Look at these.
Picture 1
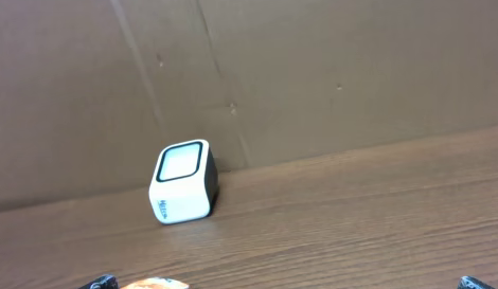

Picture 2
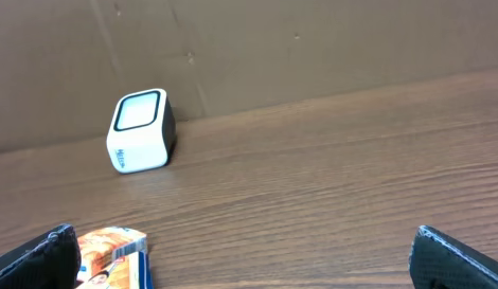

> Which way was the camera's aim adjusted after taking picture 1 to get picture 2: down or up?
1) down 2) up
1
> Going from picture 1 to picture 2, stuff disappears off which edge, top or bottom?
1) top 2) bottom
1
